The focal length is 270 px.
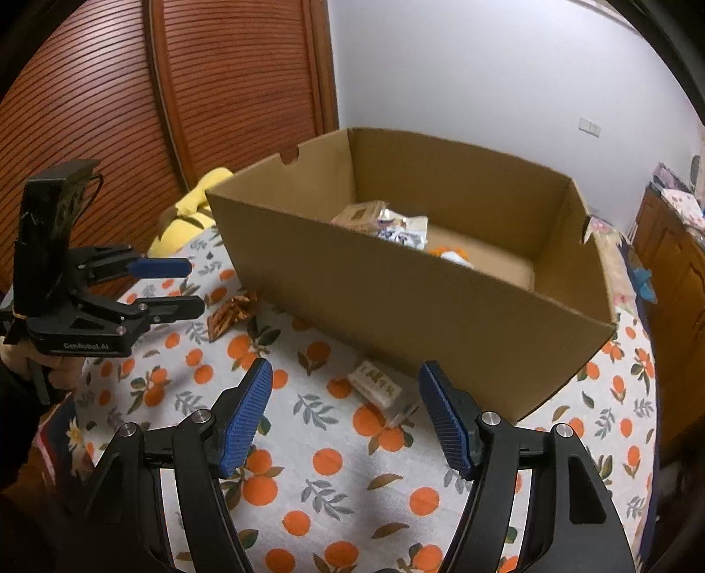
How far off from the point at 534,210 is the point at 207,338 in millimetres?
384

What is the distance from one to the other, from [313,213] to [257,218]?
162 mm

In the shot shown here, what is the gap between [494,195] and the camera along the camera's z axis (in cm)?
27.4

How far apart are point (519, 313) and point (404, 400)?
10.9cm

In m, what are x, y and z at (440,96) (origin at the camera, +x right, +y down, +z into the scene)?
(0.656, -1.354, 1.431)

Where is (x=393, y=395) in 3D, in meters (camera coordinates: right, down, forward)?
(0.034, 0.072, 0.179)

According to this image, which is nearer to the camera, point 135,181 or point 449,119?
point 135,181

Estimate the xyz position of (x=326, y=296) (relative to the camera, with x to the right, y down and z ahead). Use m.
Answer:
(-0.014, 0.003, 0.192)

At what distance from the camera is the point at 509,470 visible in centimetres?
5.1

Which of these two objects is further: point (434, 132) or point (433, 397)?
point (434, 132)

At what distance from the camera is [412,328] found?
15.9 centimetres

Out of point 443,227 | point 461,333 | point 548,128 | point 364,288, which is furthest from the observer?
point 548,128

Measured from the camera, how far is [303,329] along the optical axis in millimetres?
245

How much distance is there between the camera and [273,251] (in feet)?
0.635

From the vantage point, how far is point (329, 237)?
146 millimetres

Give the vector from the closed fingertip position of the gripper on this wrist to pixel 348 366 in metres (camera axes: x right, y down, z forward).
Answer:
(0.001, 0.023, 0.086)

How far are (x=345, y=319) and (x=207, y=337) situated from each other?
146 mm

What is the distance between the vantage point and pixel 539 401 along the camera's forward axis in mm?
131

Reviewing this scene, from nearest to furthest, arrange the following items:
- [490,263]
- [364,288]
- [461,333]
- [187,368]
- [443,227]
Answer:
1. [461,333]
2. [364,288]
3. [187,368]
4. [490,263]
5. [443,227]

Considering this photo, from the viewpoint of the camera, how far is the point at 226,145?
2.459 feet

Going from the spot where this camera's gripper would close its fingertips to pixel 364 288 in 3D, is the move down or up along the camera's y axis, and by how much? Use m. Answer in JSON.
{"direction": "up", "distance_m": 0.039}

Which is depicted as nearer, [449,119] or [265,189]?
[265,189]

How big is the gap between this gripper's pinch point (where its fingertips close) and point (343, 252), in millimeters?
62

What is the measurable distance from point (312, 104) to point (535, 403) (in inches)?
50.39

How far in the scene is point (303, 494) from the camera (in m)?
0.143

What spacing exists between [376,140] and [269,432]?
350 mm

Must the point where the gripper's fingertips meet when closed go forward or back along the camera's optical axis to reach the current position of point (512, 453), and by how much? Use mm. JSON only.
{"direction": "back", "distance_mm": 73}
